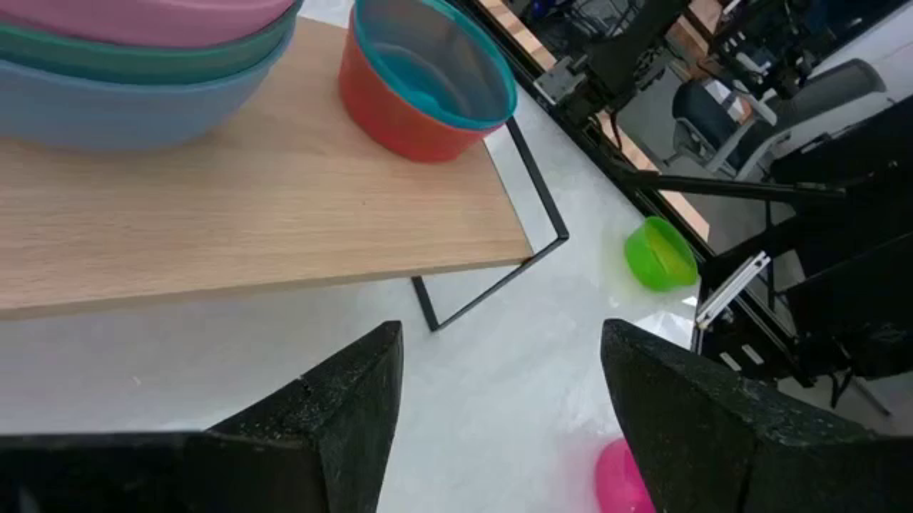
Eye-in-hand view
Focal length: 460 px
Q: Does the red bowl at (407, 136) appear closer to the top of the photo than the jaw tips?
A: Yes.
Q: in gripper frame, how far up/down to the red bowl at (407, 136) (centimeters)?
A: You'd move 3.1 cm up.
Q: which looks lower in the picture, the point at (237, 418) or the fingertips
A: The point at (237, 418) is lower in the picture.
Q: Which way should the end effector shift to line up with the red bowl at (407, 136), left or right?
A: Easy: left.
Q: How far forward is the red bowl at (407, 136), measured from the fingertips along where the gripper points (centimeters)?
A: The red bowl at (407, 136) is 19.2 cm ahead.
